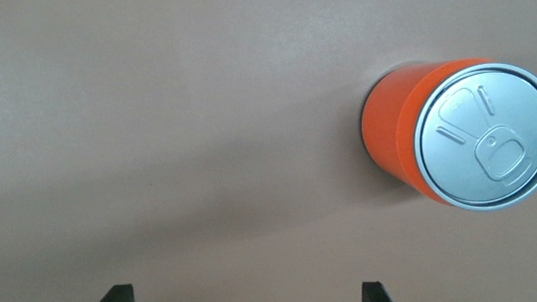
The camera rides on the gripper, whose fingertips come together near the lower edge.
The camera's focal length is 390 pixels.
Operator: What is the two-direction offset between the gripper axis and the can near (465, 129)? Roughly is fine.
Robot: Right by 23 centimetres, up by 5 centimetres
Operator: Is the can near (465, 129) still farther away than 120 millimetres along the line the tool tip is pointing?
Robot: Yep
